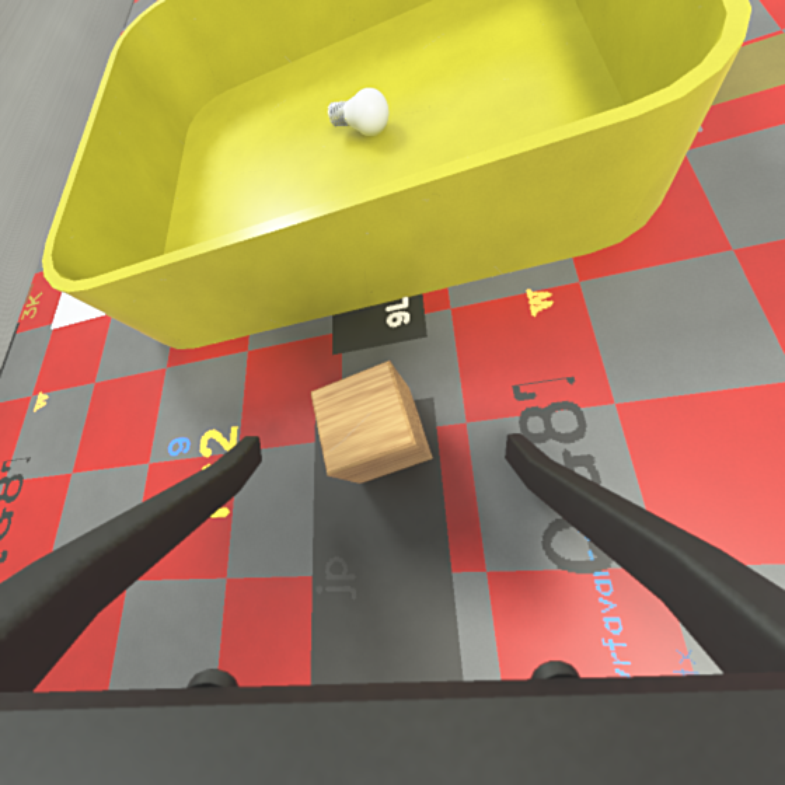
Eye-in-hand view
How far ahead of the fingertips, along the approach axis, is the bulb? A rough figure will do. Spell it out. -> four inches
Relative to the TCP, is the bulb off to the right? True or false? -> false
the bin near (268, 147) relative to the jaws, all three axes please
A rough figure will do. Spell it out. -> left by three inches, up by six inches and forward by six inches
